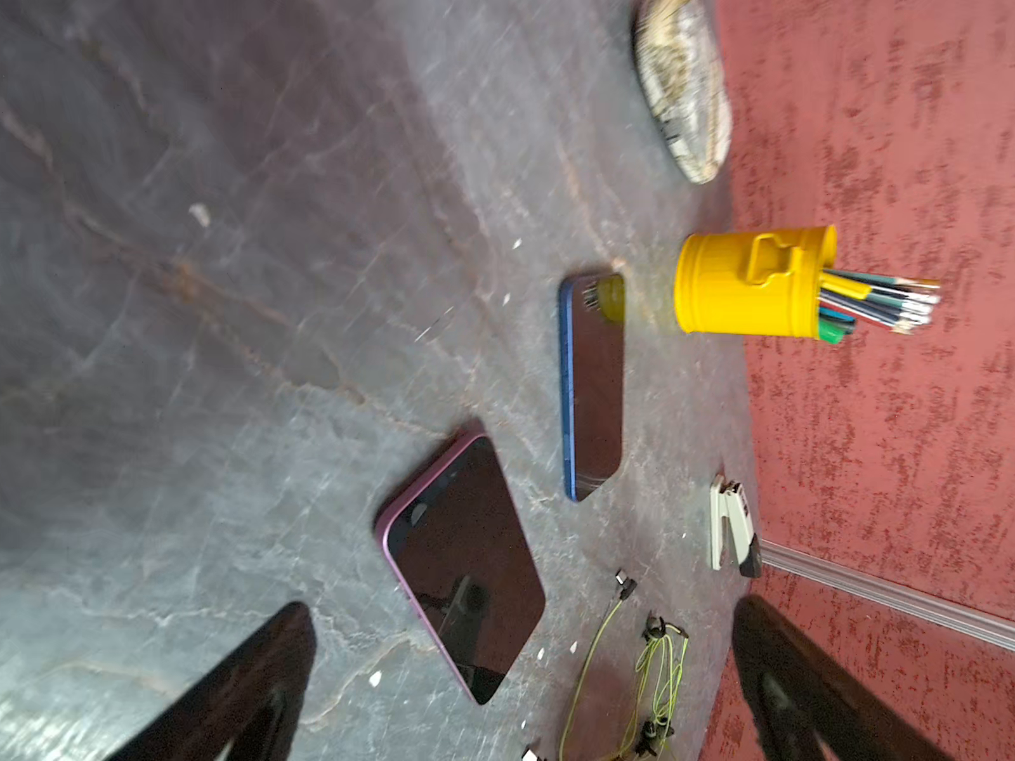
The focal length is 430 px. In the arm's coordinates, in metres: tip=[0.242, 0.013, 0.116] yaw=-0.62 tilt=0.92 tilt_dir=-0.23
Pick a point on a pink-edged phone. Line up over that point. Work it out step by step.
Pink-edged phone: at (450, 532)
Spot straight below the gripper: (307, 490)
Error right in the picture ≈ 0.061 m
Error up in the picture ≈ -0.037 m
Picture right, in the arm's axes = (cos(yaw), sin(yaw)) = (cos(-0.62), sin(-0.62)) = (0.814, -0.581)
Picture up, in the arm's axes = (-sin(yaw), cos(yaw)) = (0.581, 0.814)
Move = error right * picture right + error up * picture up = 0.061 * (0.814, -0.581) + (-0.037) * (0.581, 0.814) = (0.028, -0.066) m
Target = tip + move = (0.242, 0.013) + (0.028, -0.066) = (0.270, -0.053) m
Distance to move = sqrt(0.028^2 + (-0.066)^2) = 0.072 m
Lined up to begin with (within 0.02 m)? 0.072 >= 0.02, so no
